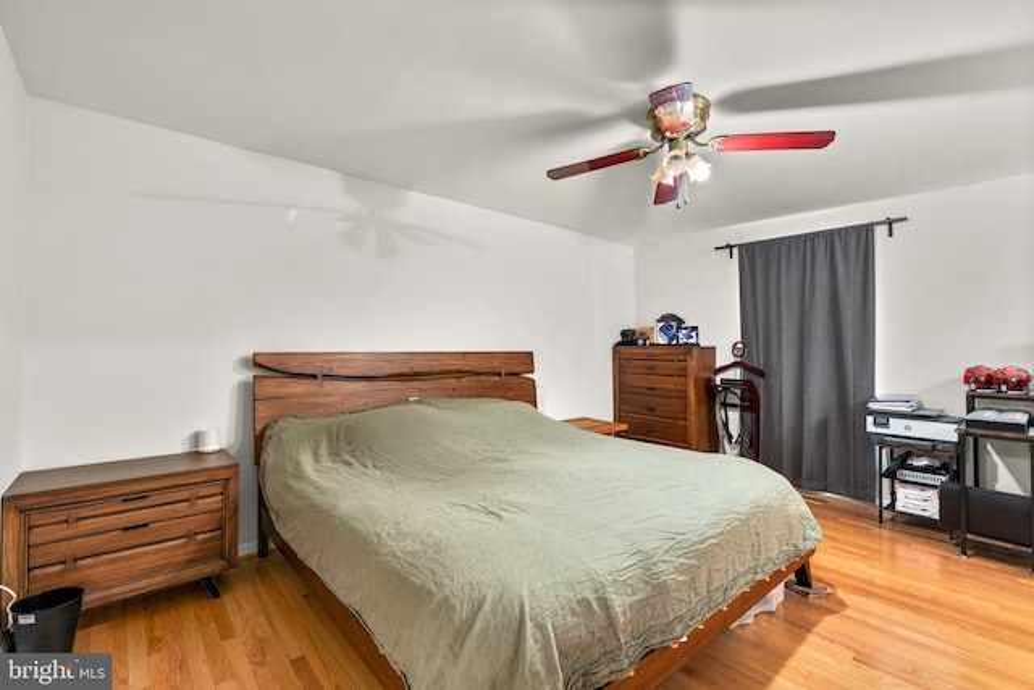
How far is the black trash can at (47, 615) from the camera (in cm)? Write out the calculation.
Edges: (10, 610), (81, 610)
Actual span ≈ 27.4 cm
Apparent span = 81 - 10 = 71 px
Focal length ≈ 470 px
Depth = focal length × actual span / apparent span = 470 × 27.4 / 71 = 181.4 cm
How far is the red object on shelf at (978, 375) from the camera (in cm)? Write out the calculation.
Edges: (962, 377), (993, 377)
Actual span ≈ 21.3 cm
Apparent span = 993 - 962 = 31 px
Depth = focal length × actual span / apparent span = 470 × 21.3 / 31 = 322.9 cm
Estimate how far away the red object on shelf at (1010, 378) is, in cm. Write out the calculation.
Edges: (991, 378), (1033, 378)
Actual span ≈ 28.0 cm
Apparent span = 1033 - 991 = 42 px
Depth = focal length × actual span / apparent span = 470 × 28.0 / 42 = 313.3 cm
